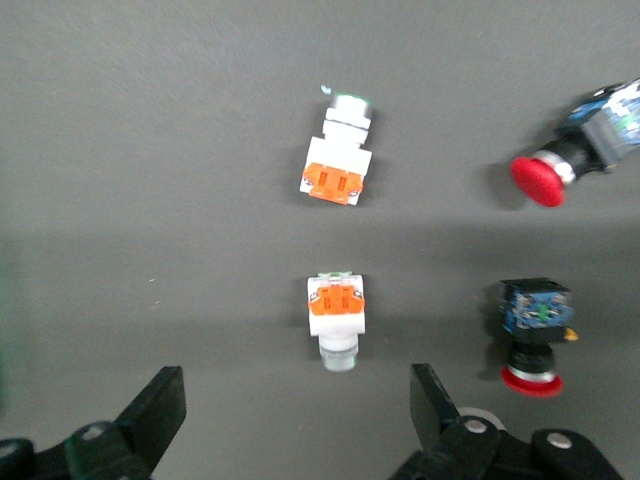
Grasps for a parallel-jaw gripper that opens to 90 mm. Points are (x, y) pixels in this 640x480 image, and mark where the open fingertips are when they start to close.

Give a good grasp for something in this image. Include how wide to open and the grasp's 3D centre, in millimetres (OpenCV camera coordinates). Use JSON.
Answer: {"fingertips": [[297, 322], [377, 317]], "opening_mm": 58, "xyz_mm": [10, 54, 279]}

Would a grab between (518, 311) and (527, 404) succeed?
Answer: No

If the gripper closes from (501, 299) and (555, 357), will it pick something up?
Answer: No

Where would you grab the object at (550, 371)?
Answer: [[484, 331], [573, 326]]

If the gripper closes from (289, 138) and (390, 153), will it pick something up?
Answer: Yes

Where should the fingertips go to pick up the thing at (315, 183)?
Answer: [[296, 137], [383, 161]]

